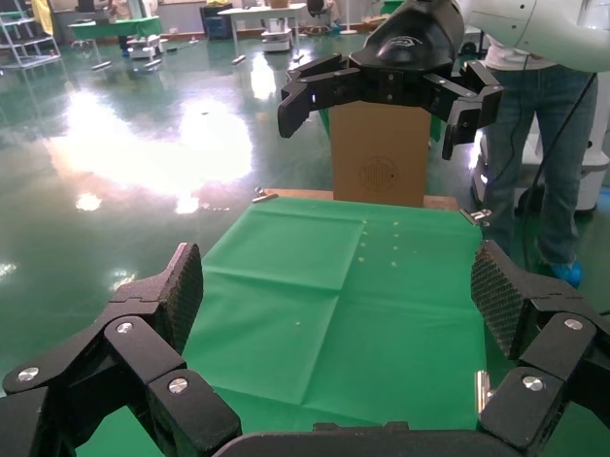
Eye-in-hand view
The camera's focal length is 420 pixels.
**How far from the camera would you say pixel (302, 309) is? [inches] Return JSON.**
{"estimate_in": 30.9}

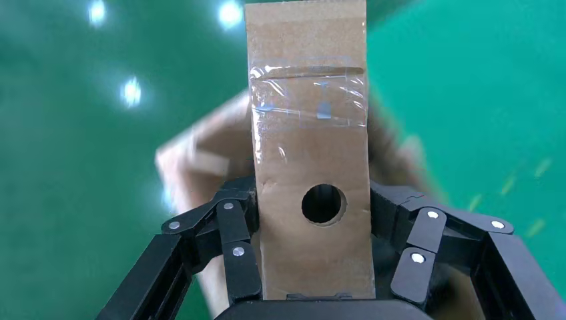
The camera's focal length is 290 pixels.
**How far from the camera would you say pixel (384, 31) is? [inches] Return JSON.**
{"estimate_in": 20.2}

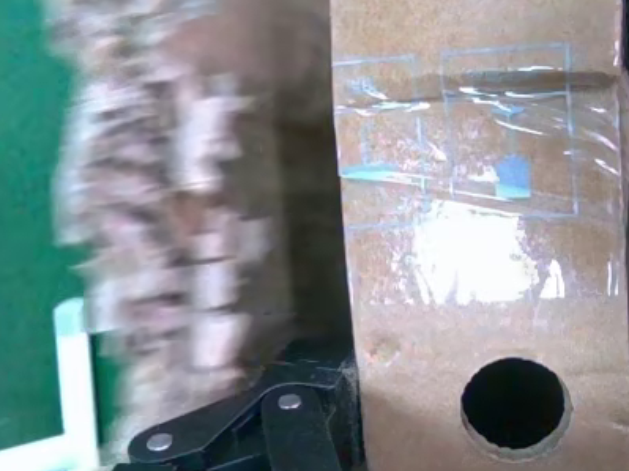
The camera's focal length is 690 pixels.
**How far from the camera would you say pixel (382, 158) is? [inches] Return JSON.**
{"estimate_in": 5.5}

